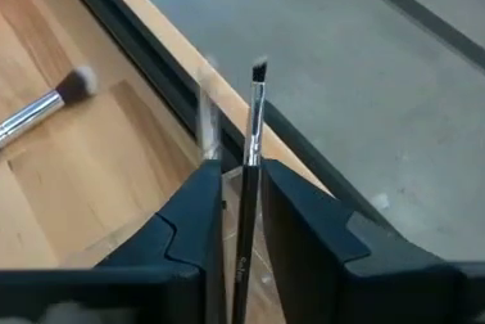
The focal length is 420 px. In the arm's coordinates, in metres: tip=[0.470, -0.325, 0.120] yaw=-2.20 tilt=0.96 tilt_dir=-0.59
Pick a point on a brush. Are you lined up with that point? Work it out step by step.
Brush: pixel (75, 89)
Spot straight below the gripper: (240, 282)
Offset right in the picture ≈ -0.097 m
Offset up in the picture ≈ 0.108 m
Picture right, in the arm's axes = (cos(yaw), sin(yaw)) = (cos(-2.20), sin(-2.20)) = (-0.589, -0.808)
Picture up, in the arm's axes = (-sin(yaw), cos(yaw)) = (0.808, -0.589)
Move = offset right × picture right + offset up × picture up = -0.097 × (-0.589, -0.808) + 0.108 × (0.808, -0.589) = (0.144, 0.015) m
New position = tip + move = (0.470, -0.325) + (0.144, 0.015) = (0.614, -0.310) m
Length of the move = √(0.144² + 0.015²) = 0.145 m
Lined up (within 0.02 m)? 0.145 ≥ 0.02, so no
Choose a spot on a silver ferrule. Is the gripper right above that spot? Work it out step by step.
Silver ferrule: pixel (28, 117)
Spot straight below the gripper: (240, 282)
Offset right in the picture ≈ -0.124 m
Offset up in the picture ≈ 0.090 m
Picture right, in the arm's axes = (cos(yaw), sin(yaw)) = (cos(-2.20), sin(-2.20)) = (-0.589, -0.808)
Picture up, in the arm's axes = (-sin(yaw), cos(yaw)) = (0.808, -0.589)
Move = offset right × picture right + offset up × picture up = -0.124 × (-0.589, -0.808) + 0.090 × (0.808, -0.589) = (0.146, 0.047) m
New position = tip + move = (0.470, -0.325) + (0.146, 0.047) = (0.616, -0.278) m
Length of the move = √(0.146² + 0.047²) = 0.153 m
Lined up (within 0.02 m)? 0.153 ≥ 0.02, so no
